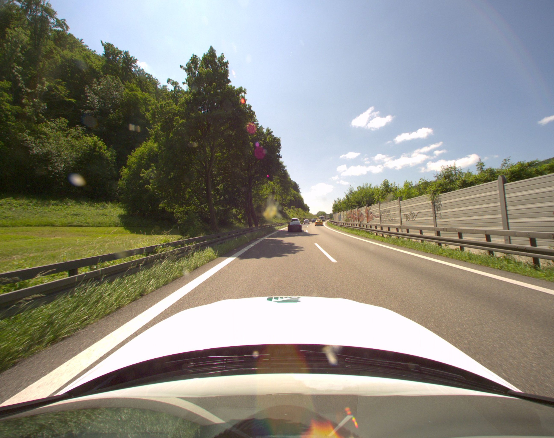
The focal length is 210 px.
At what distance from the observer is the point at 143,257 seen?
5.84 metres

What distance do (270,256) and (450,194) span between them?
34.1 ft

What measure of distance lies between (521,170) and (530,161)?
24.5 inches

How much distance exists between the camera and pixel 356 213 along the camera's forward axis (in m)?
29.7

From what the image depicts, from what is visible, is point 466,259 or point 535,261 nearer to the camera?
point 535,261

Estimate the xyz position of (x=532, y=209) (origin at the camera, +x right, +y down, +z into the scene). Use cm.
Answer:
(915, -31, 752)

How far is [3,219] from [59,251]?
39.7 ft

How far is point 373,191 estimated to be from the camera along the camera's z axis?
3132 centimetres

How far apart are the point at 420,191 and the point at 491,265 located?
10.7 meters

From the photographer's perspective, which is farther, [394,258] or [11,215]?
[11,215]

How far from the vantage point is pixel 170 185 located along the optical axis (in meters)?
15.7

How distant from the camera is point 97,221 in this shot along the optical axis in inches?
942

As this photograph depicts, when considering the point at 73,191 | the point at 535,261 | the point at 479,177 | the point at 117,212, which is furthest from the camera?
the point at 73,191

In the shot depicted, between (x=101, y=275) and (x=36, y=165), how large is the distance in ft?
141

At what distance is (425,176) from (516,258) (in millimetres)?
9619

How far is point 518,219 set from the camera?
800 centimetres

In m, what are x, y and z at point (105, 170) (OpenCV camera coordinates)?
(-31.84, -8.49, 37.61)

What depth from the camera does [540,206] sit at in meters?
7.28

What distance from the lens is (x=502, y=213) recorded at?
857 centimetres

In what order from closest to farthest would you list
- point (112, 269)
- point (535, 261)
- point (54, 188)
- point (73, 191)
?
point (112, 269)
point (535, 261)
point (73, 191)
point (54, 188)

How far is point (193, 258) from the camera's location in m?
7.24

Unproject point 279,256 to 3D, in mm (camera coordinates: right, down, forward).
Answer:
(-45, 1592, 8575)

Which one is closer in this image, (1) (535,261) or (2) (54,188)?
(1) (535,261)
